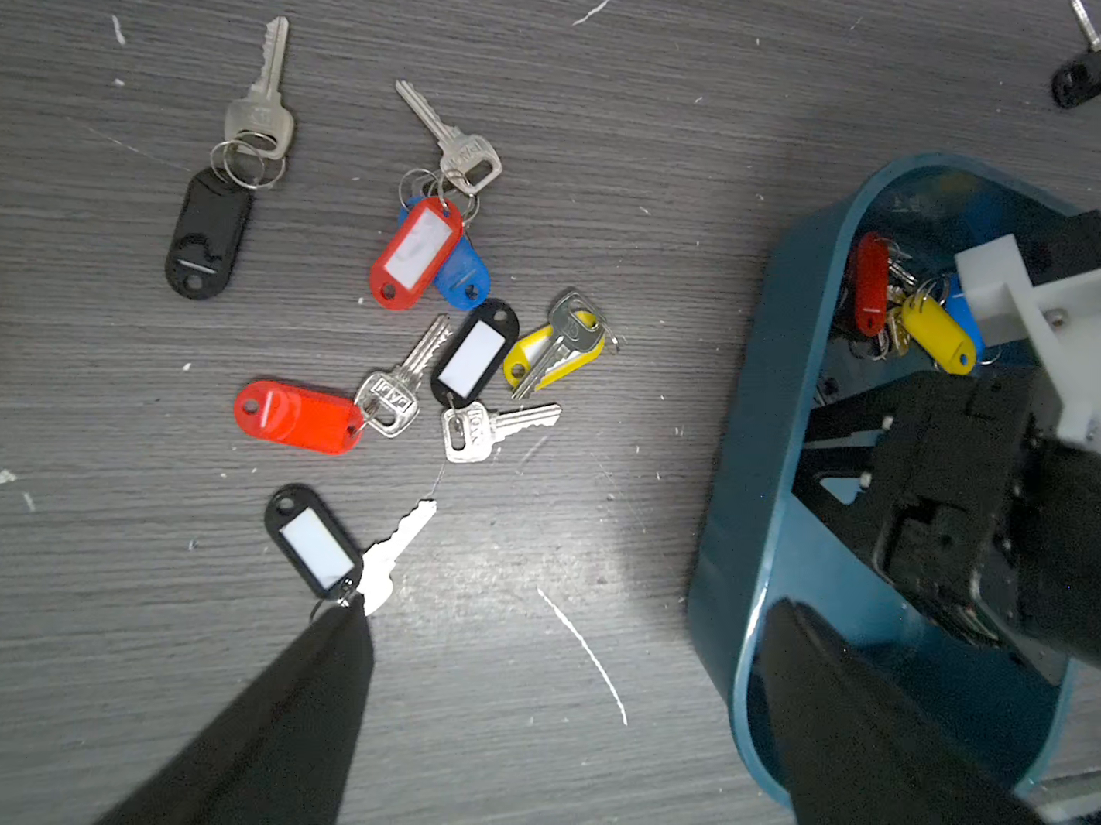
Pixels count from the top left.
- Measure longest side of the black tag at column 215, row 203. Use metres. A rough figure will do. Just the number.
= 0.04
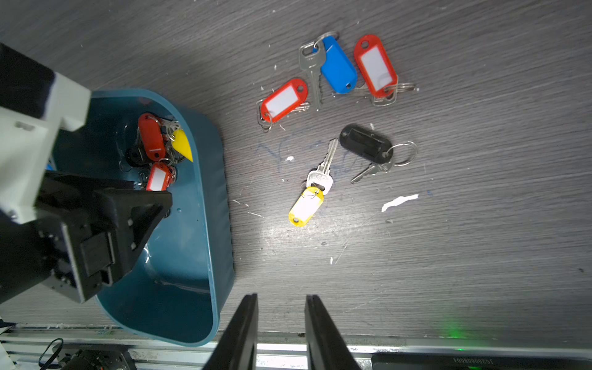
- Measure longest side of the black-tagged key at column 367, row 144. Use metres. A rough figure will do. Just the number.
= 0.05
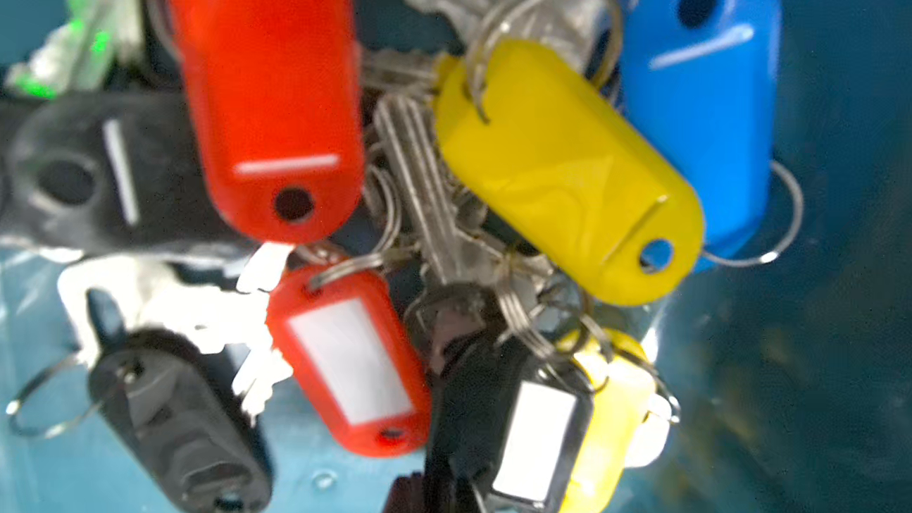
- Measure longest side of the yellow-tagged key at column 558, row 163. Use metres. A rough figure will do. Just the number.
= 0.05
